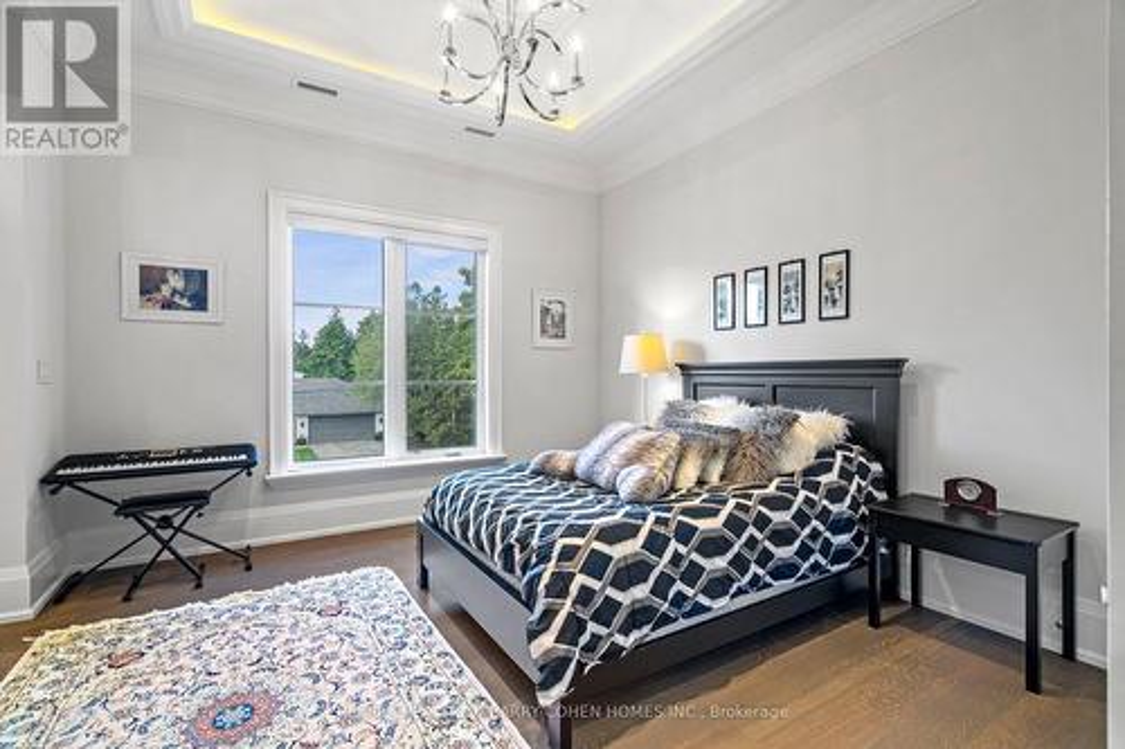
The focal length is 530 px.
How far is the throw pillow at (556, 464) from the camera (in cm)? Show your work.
Opposite edges: (528, 464), (575, 464)
Actual span: about 25.5 cm
Apparent span = 575 - 528 = 47 px
Distance = focal length * actual span / apparent span = 530 * 25.5 / 47 = 287.6 cm
